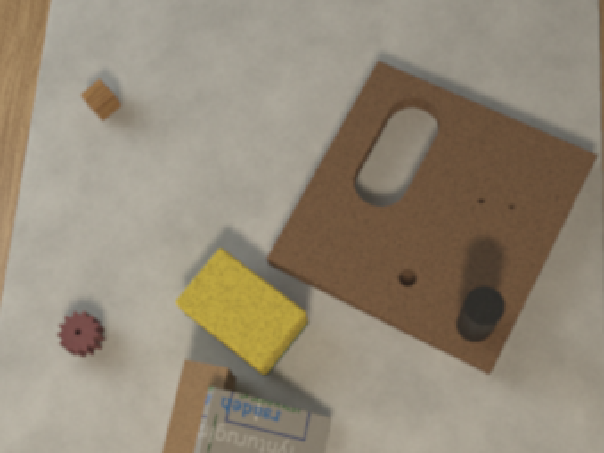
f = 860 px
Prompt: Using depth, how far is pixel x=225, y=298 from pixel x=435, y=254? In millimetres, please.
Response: 173 millimetres

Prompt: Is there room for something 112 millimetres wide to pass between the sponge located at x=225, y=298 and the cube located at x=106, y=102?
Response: yes

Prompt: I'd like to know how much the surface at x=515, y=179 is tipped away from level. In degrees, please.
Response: 0°

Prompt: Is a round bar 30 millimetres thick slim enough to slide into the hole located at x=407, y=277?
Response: no

